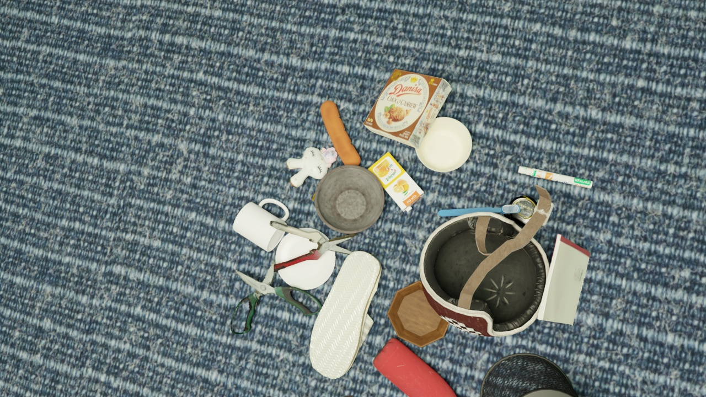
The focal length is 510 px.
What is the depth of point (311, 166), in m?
1.10
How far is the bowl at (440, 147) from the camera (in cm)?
106.8
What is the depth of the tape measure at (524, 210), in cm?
104.0
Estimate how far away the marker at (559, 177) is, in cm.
104.7
